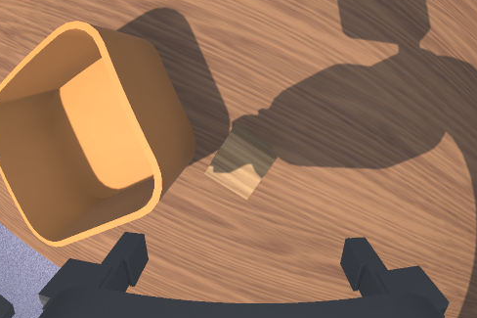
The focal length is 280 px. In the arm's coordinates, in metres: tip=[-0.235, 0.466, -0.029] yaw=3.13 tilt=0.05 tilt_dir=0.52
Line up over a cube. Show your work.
Cube: at (240, 161)
Spot straight below the gripper: (250, 184)
Gap right in the picture ≈ -0.006 m
Gap up in the picture ≈ 0.014 m
Picture right, in the arm's axes = (cos(yaw), sin(yaw)) = (cos(3.13), sin(3.13)) = (-1.000, 0.012)
Picture up, in the arm's axes = (-sin(yaw), cos(yaw)) = (-0.012, -1.000)
Move = gap right × picture right + gap up × picture up = -0.006 × (-1.000, 0.012) + 0.014 × (-0.012, -1.000) = (0.006, -0.014) m
Goal = tip + move = (-0.235, 0.466) + (0.006, -0.014) = (-0.229, 0.452) m
Distance to move = √(0.006² + (-0.014)²) = 0.015 m
Lined up before moving (within 0.02 m)? 0.015 < 0.02, so yes
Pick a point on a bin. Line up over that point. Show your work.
Bin: at (87, 132)
Spot straight below the gripper: (250, 184)
Gap right in the picture ≈ -0.129 m
Gap up in the picture ≈ 0.025 m
Picture right, in the arm's axes = (cos(yaw), sin(yaw)) = (cos(3.13), sin(3.13)) = (-1.000, 0.012)
Picture up, in the arm's axes = (-sin(yaw), cos(yaw)) = (-0.012, -1.000)
Move = gap right × picture right + gap up × picture up = -0.129 × (-1.000, 0.012) + 0.025 × (-0.012, -1.000) = (0.129, -0.027) m
Goal = tip + move = (-0.235, 0.466) + (0.129, -0.027) = (-0.106, 0.439) m
Distance to move = √(0.129² + (-0.027)²) = 0.132 m
Lined up before moving (within 0.02 m)? 0.132 ≥ 0.02, so no
